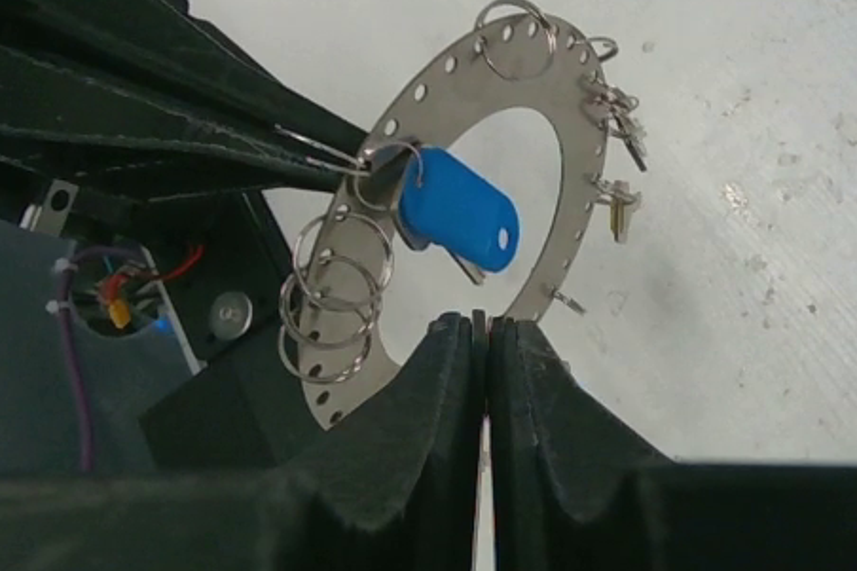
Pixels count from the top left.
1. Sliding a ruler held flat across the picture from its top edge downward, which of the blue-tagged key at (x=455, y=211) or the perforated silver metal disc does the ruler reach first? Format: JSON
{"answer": "the perforated silver metal disc"}
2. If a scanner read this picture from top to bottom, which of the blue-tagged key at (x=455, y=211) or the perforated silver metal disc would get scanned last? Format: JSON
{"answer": "the blue-tagged key"}
